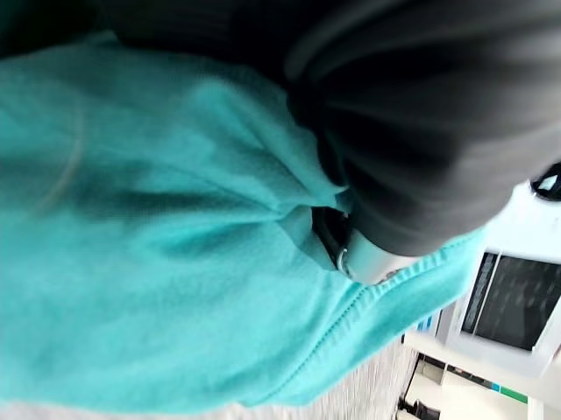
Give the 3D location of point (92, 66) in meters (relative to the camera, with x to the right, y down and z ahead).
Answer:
(-0.051, -0.041, 0.071)

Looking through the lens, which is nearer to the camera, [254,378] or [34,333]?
[34,333]

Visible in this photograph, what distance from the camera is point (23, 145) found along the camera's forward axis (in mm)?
74

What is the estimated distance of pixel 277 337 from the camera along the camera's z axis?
0.125 meters

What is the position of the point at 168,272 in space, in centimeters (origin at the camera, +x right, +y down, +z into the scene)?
(-4.3, 1.7, 10.0)

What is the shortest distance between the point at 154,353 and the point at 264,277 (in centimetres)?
5.4

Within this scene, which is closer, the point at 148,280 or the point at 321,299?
the point at 148,280

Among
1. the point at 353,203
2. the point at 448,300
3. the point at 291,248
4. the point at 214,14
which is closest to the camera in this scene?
the point at 214,14

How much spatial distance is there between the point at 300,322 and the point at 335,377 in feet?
0.132

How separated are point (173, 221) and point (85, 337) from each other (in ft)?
0.188

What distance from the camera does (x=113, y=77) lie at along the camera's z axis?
0.238 ft

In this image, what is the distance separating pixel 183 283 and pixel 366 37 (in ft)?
0.309

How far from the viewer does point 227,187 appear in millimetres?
91

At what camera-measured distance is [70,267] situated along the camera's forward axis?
91 mm

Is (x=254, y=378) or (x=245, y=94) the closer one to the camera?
(x=245, y=94)

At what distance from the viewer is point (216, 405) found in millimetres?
126

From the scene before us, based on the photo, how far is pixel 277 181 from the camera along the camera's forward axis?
0.090 m

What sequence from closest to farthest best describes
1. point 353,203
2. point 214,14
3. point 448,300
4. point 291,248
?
point 214,14 → point 353,203 → point 291,248 → point 448,300

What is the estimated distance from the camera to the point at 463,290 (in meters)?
0.140

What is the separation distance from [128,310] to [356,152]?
9.7cm

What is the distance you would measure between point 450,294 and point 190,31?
5.81 inches

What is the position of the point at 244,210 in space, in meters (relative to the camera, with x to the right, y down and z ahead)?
(-0.015, -0.005, 0.096)

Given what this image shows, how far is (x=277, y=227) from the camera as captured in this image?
10.4 centimetres
